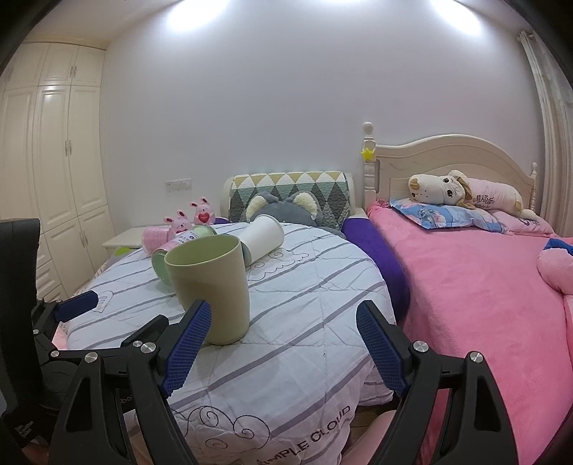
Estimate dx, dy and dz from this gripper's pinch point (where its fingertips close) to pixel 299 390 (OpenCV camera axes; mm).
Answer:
(13, 86, 28)

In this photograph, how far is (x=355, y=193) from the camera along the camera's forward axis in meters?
1.260

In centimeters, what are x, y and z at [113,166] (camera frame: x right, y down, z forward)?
(-148.1, -69.6, 142.3)

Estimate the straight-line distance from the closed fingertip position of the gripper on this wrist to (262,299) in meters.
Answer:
0.162

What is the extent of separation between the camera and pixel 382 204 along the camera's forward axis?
1.205 meters

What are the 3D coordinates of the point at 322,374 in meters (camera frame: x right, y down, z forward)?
(0.035, 0.115, 0.172)

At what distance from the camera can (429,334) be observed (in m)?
0.425

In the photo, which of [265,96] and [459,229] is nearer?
[459,229]

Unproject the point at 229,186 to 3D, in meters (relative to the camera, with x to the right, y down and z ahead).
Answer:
(-0.311, -0.345, 1.232)

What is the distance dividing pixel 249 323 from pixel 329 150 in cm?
119.5

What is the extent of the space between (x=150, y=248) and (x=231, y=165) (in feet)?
3.335

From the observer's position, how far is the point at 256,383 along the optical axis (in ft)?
0.536

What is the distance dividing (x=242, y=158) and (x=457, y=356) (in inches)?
54.58

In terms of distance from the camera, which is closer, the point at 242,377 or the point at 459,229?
the point at 242,377

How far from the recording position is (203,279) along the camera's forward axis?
6.87 inches

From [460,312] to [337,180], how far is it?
0.922 metres

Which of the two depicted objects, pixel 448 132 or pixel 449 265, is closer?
pixel 449 265

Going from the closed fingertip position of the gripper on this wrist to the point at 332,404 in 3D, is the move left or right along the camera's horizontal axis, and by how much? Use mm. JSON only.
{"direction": "right", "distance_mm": 43}

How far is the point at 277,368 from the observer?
0.586 feet

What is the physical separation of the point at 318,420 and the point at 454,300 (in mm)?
506

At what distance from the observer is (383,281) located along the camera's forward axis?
319 millimetres

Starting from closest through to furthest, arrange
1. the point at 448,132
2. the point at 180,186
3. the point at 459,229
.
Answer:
the point at 459,229 < the point at 448,132 < the point at 180,186

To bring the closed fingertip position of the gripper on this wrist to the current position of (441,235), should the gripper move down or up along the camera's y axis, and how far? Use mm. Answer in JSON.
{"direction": "up", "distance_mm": 81}

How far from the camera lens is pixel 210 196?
142.4 centimetres

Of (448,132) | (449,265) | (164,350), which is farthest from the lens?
(448,132)

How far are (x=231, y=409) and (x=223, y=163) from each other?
1.391 m

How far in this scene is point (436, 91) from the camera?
2.881 feet
